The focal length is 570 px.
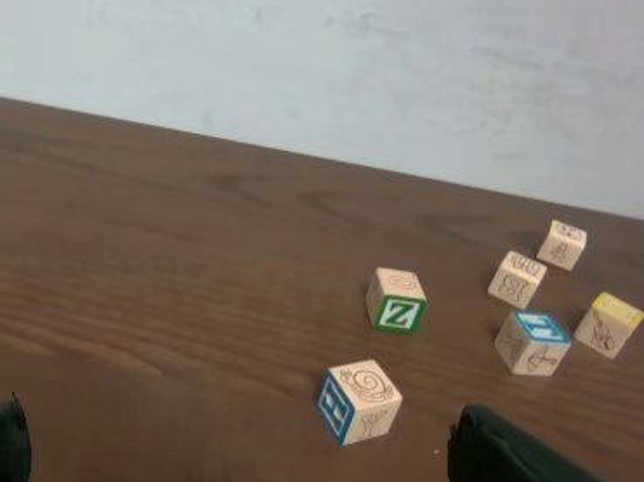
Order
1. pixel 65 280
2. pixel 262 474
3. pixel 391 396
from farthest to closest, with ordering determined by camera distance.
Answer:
1. pixel 65 280
2. pixel 391 396
3. pixel 262 474

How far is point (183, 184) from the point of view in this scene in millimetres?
492

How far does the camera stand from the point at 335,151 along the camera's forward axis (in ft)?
1.99

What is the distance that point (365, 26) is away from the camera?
540mm

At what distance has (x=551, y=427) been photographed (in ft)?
1.17

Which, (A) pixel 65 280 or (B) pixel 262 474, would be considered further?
(A) pixel 65 280

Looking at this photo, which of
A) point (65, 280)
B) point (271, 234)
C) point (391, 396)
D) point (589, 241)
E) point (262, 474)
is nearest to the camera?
point (262, 474)

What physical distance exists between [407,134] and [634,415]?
32.5 centimetres

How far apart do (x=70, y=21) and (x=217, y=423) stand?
0.43m

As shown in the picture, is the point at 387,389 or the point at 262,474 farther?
the point at 387,389

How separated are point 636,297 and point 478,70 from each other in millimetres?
248

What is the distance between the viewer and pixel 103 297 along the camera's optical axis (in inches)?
13.65

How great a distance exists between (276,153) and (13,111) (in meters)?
0.27

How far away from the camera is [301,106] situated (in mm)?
578

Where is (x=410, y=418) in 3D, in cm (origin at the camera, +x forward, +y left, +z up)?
(33.2, -4.9, -10.1)

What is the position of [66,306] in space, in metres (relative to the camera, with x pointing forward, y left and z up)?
(0.330, 0.158, -0.040)

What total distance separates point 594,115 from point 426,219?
21.0cm

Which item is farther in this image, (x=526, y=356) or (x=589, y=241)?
(x=589, y=241)

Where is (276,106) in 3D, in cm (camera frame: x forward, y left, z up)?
(57.7, 4.8, 13.8)

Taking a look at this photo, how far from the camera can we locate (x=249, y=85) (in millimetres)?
563

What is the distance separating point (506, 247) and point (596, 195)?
175 mm

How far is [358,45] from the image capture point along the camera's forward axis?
54.9 centimetres

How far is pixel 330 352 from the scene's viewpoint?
1.179 feet
